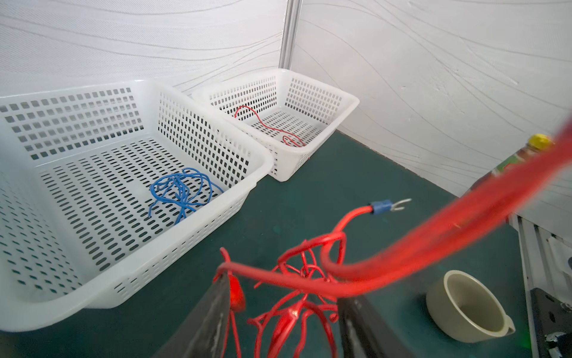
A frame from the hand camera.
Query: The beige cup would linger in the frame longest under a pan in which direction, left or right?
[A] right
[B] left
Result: [A] right
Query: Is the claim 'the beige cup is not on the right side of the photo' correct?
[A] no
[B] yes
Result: [A] no
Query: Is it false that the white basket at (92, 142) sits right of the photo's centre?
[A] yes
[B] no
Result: [A] yes
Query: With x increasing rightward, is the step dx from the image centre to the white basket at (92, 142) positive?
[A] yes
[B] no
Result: [B] no
